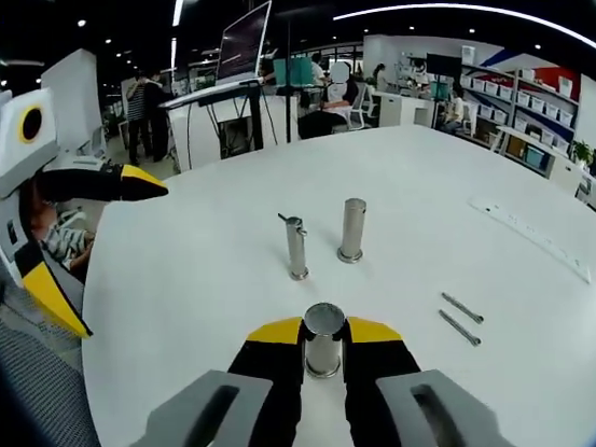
### From the camera's viewpoint, is the spot at pixel (356, 107) closer in than the spot at pixel (280, 260)?
Options: Yes | No
No

### From the camera's viewpoint, is the spot at pixel (308, 404) closer in than the spot at pixel (431, 92)?
Options: Yes | No
Yes

### From the camera's viewpoint, is the spot at pixel (393, 77) closer in than the spot at pixel (221, 92)?
Options: Yes | No
No

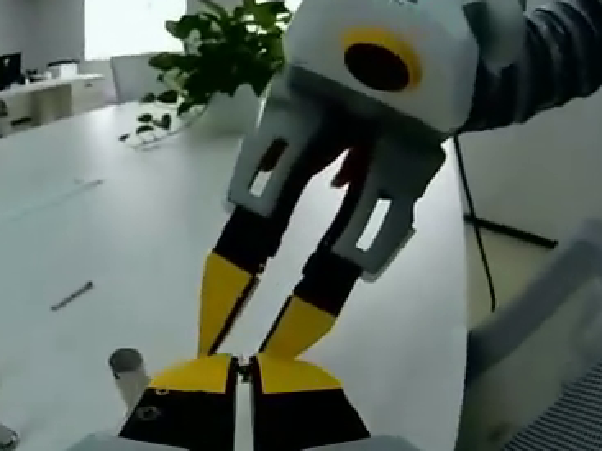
### From the camera's viewpoint, is the spot at pixel (428, 304) closer in than the spot at pixel (245, 423)?
Options: Yes | No
No

### From the camera's viewpoint, is the spot at pixel (251, 168) closer in than the spot at pixel (401, 17)?
Options: No | Yes
No

### From the camera's viewpoint, is the spot at pixel (223, 241) closer in than the spot at pixel (69, 302)?
Options: No | Yes
Yes

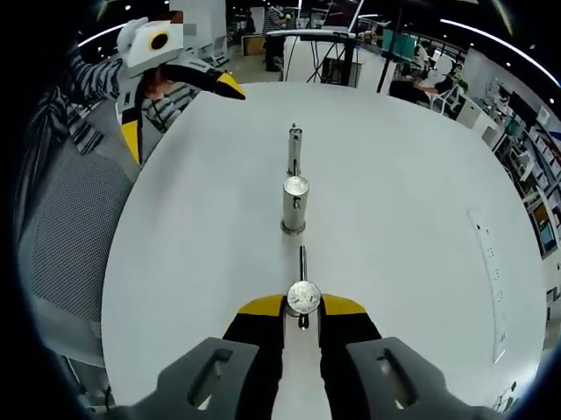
### From the camera's viewpoint, is the spot at pixel (327, 132) closer in than the spot at pixel (229, 81)?
Options: No | Yes
No

### From the camera's viewpoint, is the spot at pixel (404, 276) closer in than the spot at pixel (358, 60)?
Options: Yes | No
Yes

### From the camera's viewpoint, is the spot at pixel (225, 181) closer in than the spot at pixel (287, 223)?
Options: Yes | No
No

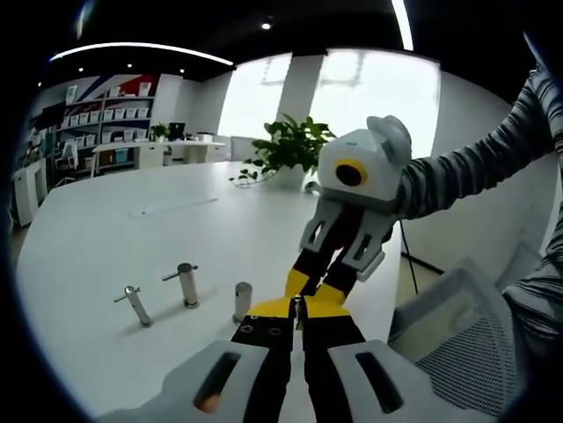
### From the camera's viewpoint, is the spot at pixel (221, 272) closer in than the spot at pixel (369, 96)?
Options: No | Yes
Yes

### From the camera's viewpoint, is the spot at pixel (373, 326) closer in than the spot at pixel (158, 157)?
Options: No | Yes
Yes

### From the camera's viewpoint, is the spot at pixel (257, 110) closer in than the spot at pixel (341, 69)?
Options: Yes | No
No

